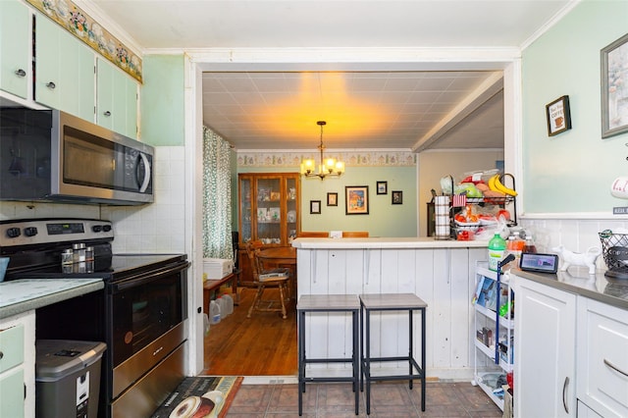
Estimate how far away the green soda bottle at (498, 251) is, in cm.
210.4
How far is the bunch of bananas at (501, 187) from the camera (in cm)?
235.0
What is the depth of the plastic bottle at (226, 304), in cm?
396.5
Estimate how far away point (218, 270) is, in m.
3.77
